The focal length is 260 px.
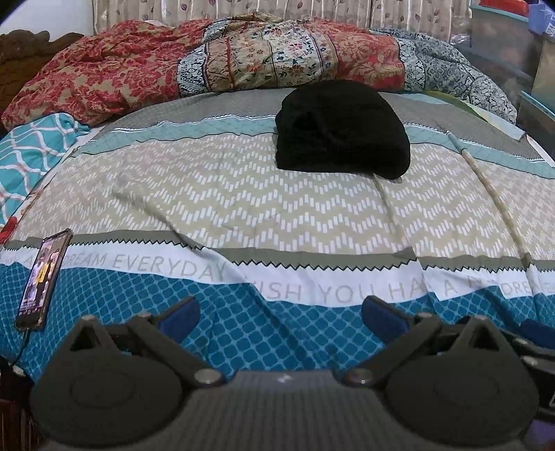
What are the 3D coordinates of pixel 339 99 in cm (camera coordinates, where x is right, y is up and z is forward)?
(8.5, 21.6, 35.1)

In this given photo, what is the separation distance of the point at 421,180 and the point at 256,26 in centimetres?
83.8

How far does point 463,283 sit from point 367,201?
0.159 metres

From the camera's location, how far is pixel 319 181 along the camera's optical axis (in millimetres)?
345

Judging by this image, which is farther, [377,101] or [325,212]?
[377,101]

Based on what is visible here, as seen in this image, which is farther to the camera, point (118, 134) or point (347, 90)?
point (118, 134)

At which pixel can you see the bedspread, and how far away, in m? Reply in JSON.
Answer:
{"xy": [242, 194], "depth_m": 0.327}

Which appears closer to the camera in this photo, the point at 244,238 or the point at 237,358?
the point at 237,358

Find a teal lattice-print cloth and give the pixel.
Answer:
[31,156]

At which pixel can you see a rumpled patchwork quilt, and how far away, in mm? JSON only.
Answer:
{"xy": [207, 66], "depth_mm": 574}

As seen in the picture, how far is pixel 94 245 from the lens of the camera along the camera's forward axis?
0.274m

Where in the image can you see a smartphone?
(43, 281)

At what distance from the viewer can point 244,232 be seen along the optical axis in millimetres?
285

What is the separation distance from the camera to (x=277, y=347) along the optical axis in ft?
0.649

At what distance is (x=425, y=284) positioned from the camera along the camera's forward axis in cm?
23.1

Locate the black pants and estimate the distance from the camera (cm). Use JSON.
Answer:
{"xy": [342, 130], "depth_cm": 33.2}

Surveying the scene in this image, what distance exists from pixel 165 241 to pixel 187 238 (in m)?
0.029

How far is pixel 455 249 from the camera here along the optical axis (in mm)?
261

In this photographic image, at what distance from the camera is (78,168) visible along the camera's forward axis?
0.417 meters

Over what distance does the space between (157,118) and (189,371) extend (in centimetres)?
64.9

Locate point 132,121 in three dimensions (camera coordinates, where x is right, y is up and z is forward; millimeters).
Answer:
(-398, 310, 544)

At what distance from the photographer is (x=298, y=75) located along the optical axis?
615mm
